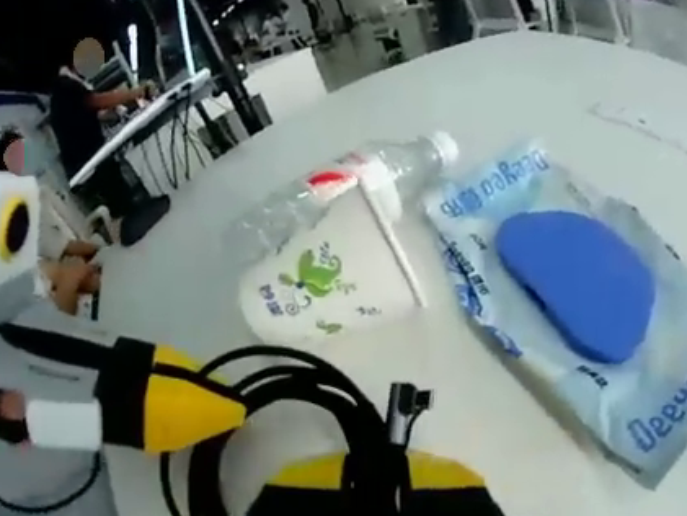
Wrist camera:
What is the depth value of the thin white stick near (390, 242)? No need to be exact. 14 cm.
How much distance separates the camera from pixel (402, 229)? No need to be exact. 24 cm.
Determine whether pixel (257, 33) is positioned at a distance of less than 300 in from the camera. Yes.
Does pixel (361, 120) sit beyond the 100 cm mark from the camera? No.
